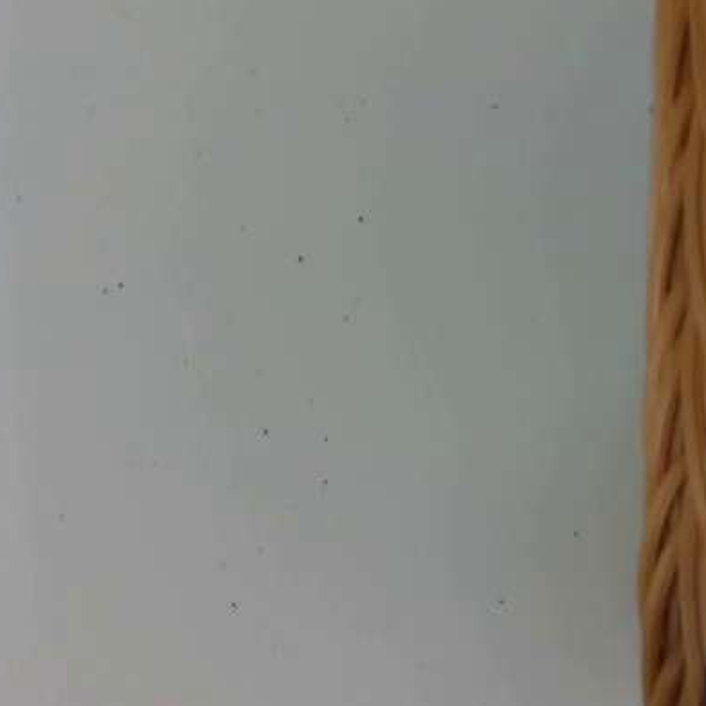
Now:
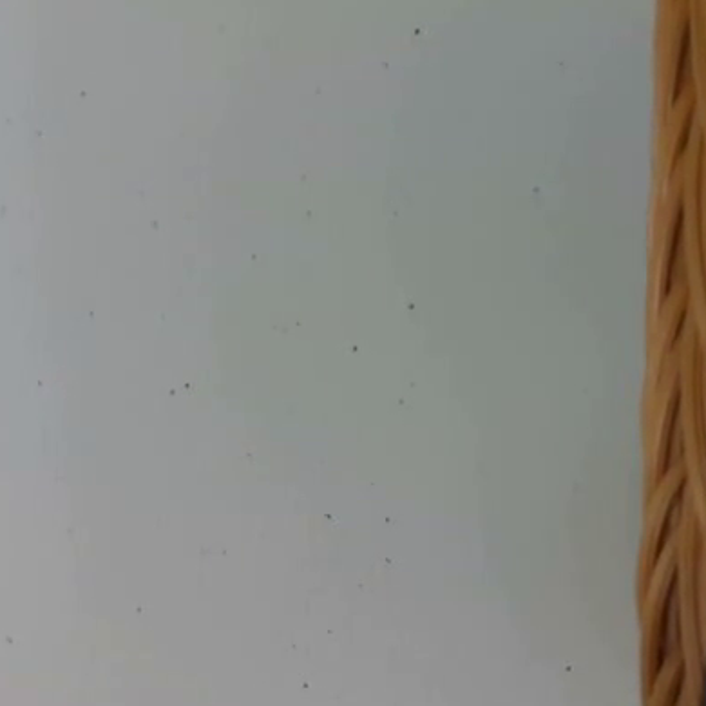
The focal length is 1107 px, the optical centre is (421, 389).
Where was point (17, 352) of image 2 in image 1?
out of view
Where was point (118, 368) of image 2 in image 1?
[43, 269]
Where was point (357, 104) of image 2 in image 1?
[311, 7]
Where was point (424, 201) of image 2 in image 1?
[376, 116]
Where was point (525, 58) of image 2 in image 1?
out of view
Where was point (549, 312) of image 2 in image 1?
[499, 241]
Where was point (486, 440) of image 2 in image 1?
[427, 369]
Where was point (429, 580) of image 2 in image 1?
[362, 508]
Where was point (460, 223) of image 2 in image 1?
[413, 142]
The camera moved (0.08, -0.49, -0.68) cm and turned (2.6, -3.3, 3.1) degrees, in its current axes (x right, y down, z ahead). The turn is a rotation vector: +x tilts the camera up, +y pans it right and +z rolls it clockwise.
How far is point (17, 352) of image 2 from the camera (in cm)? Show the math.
Match in image 1: out of view, so can't triangulate
Depth ≈ 19.6 cm
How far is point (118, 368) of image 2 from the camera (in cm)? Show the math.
Match in image 1: (43, 269)
Lens distortion: small
With the camera's turn undone = (43, 269) rotated by (-2.6, 3.3, -3.1) degrees = (110, 340)
Disparity in y = 340 - 368 = -28 px
Pixels from centre = 340 - 389 = -49 px
Depth = (focal length · move down - pixels from centre · move ahead) / disparity = (1107 · (-0.49) - (-49) · (-0.68)) / (-28) = (-542.43 - 33.32) / (-28) = -575.75 / (-28) = 20.6 cm
